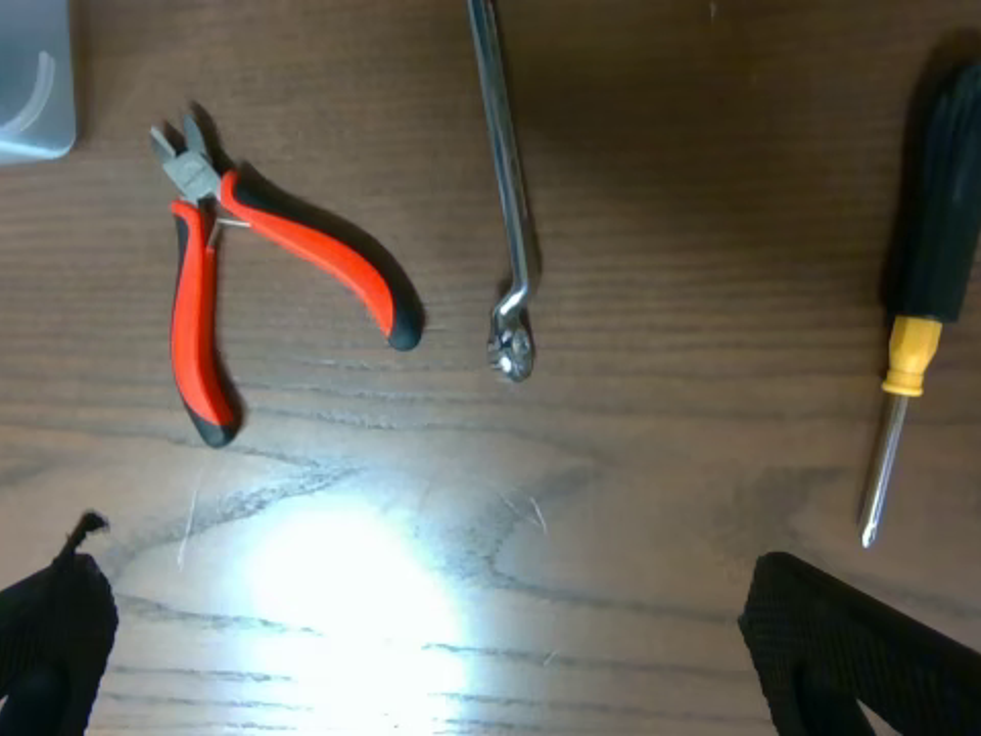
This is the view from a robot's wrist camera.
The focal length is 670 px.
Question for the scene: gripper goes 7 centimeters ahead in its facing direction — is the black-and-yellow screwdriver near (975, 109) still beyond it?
Yes.
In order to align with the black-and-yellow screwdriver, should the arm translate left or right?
Right, no doubt.
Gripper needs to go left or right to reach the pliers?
That's left.
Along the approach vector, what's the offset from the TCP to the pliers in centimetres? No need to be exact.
Approx. 14 centimeters.
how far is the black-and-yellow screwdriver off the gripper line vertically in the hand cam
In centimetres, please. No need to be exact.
Looks like 6 centimeters up.
